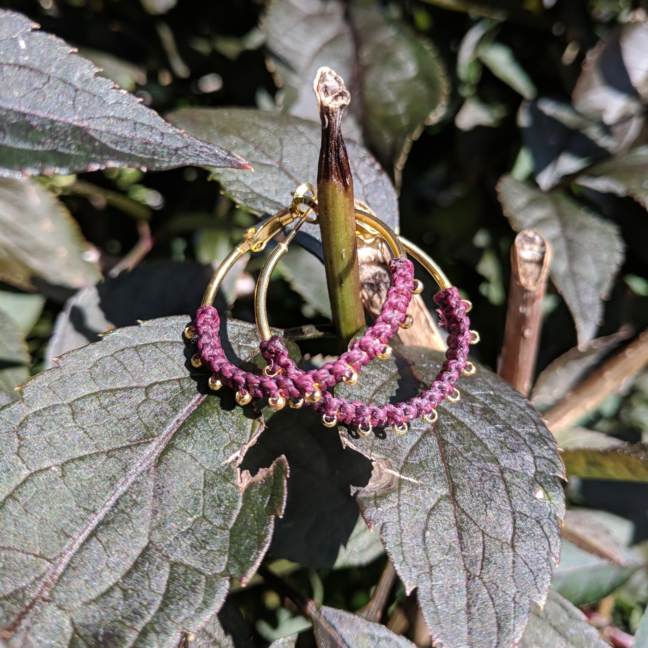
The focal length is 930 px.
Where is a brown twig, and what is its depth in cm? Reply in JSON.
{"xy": [525, 308], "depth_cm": 20.5}
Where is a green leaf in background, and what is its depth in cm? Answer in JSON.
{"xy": [283, 160], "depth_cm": 18.7}
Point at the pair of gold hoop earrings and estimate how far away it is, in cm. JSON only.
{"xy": [358, 352], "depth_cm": 15.6}
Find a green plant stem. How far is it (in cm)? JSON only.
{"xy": [337, 209], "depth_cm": 14.9}
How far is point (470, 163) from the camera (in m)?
0.278
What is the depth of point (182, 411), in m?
0.154
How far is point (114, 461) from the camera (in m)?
0.148
